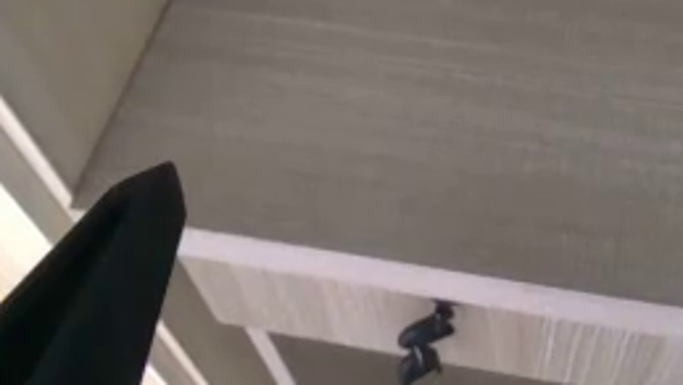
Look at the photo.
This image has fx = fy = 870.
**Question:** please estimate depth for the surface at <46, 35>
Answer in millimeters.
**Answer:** Somewhere near 361 millimetres.

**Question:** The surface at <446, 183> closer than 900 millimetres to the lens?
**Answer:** Yep

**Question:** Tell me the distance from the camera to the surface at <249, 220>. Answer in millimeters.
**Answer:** I'd say 376 millimetres.

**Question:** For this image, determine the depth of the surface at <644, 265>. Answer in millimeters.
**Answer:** The depth is 339 millimetres.

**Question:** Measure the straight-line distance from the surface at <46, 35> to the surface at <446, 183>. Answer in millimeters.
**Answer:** 174 millimetres

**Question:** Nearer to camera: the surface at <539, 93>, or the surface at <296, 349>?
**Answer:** The surface at <539, 93> sits closer.

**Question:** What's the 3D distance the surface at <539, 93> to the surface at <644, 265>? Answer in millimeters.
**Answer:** ~99 millimetres

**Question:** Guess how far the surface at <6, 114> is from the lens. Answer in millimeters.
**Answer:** 346 millimetres, roughly.

